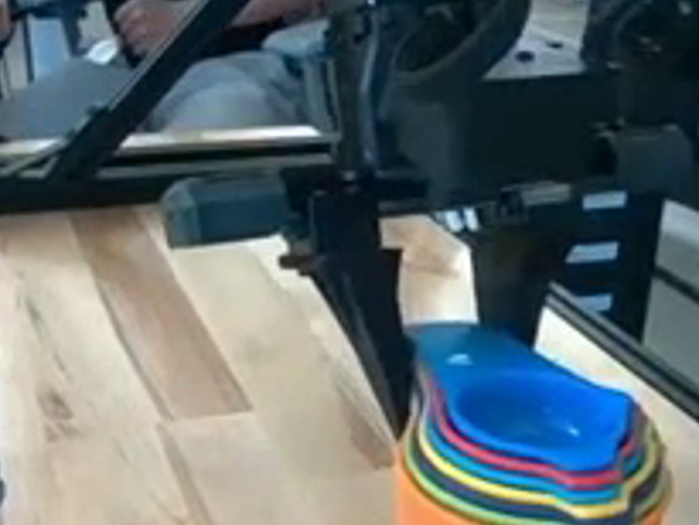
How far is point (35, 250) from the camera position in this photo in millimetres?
667

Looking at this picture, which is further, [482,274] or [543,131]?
[482,274]

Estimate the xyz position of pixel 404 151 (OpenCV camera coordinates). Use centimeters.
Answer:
(1.8, -3.4, 35.6)

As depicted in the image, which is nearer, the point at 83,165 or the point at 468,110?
the point at 468,110

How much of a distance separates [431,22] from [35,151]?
463mm

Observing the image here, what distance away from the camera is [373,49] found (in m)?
0.361

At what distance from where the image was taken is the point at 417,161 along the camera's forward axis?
35.3 centimetres

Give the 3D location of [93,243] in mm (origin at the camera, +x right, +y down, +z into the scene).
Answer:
(-153, -10, 682)

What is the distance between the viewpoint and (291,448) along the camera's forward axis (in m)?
0.450

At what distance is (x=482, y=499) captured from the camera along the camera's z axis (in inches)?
12.13

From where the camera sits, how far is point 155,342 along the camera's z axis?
1.798 feet

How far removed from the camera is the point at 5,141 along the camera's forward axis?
78.7 cm

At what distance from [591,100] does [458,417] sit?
107mm

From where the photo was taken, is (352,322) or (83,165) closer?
(352,322)

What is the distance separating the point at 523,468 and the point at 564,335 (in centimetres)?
26.8

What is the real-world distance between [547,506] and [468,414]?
0.144ft

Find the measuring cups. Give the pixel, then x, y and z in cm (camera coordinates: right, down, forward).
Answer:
[530, 513], at (5.1, 7.0, 30.3)

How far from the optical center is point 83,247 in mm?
675
